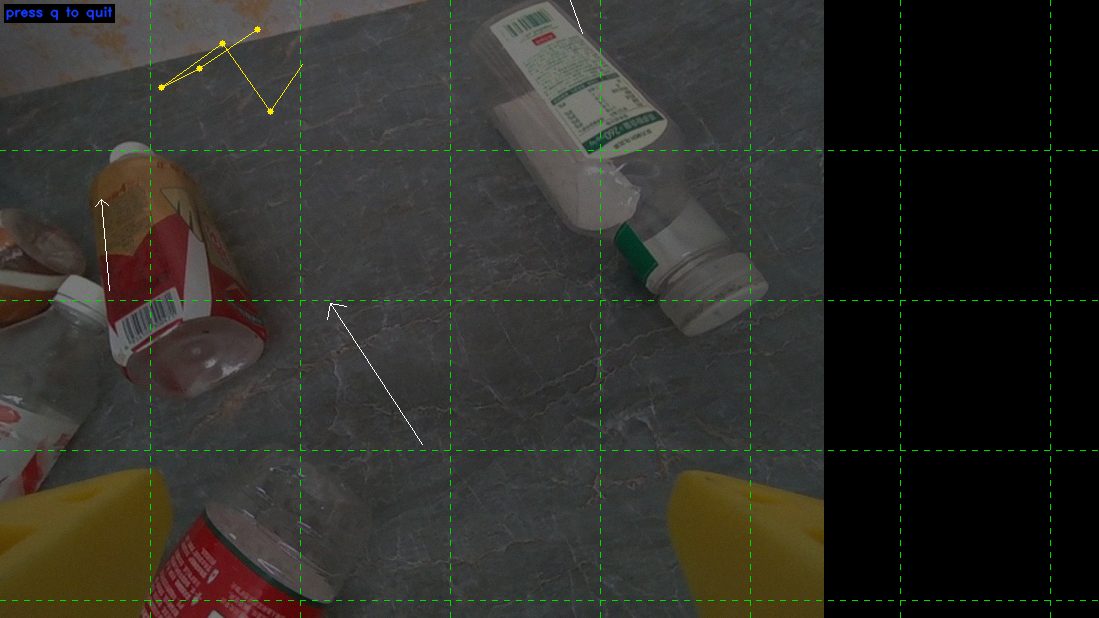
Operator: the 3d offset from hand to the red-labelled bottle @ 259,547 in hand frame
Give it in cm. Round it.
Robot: left 6 cm / down 9 cm / forward 6 cm
